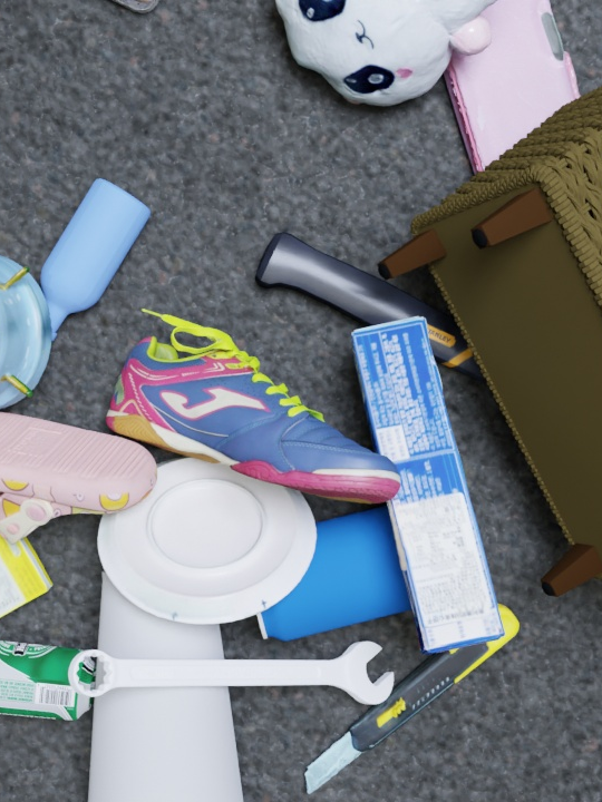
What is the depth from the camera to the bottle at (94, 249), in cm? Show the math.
Edges: (136, 198), (51, 338)
True size parallel to the image plane: about 12.3 cm
Size in the image = sqrt((136 - 51)^2 + (338 - 198)^2) = 164 px
Focal length: about 1020 px
Distance from the camera = focal length * true size / size in the image = 1020 * 12.3 / 164 = 76.5 cm
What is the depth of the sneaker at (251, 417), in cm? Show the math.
Edges: (114, 385), (399, 478)
True size parallel to the image plane: about 20.6 cm
Size in the image = sqrt((399 - 114)^2 + (478 - 385)^2) = 300 px
Distance from the camera = focal length * true size / size in the image = 1020 * 20.6 / 300 = 70.0 cm
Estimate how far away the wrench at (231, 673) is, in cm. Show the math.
Edges: (67, 673), (393, 673)
True size parallel to the image plane: about 23.1 cm
Size in the image = 393 - 67 = 326 px
Distance from the camera = focal length * true size / size in the image = 1020 * 23.1 / 326 = 72.3 cm
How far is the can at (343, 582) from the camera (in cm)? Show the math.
Edges: (259, 619), (405, 582)
True size parallel to the image plane: about 11.2 cm
Size in the image = sqrt((405 - 259)^2 + (619 - 582)^2) = 151 px
Distance from the camera = focal length * true size / size in the image = 1020 * 11.2 / 151 = 75.7 cm
